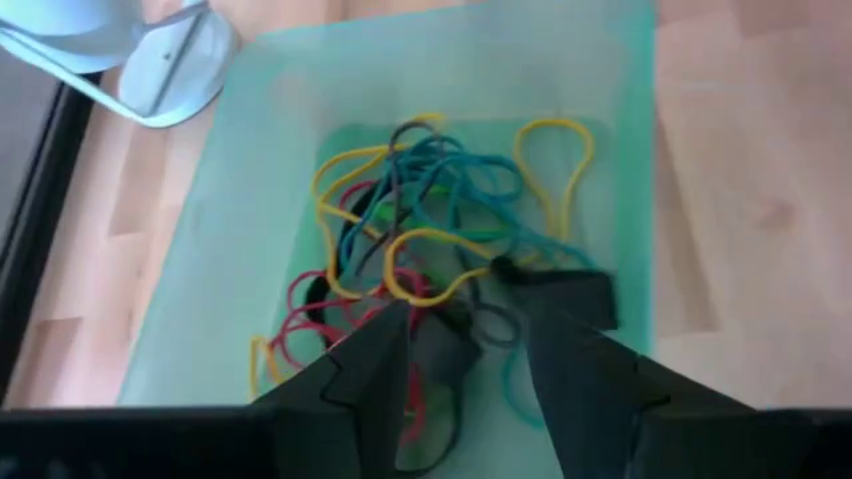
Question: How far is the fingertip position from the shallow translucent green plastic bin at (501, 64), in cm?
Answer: Roughly 16.7 cm

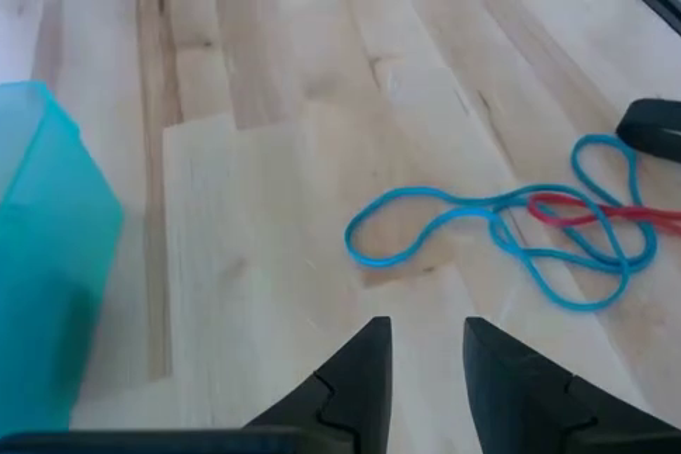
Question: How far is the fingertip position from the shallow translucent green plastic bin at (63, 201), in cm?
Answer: Roughly 17.1 cm

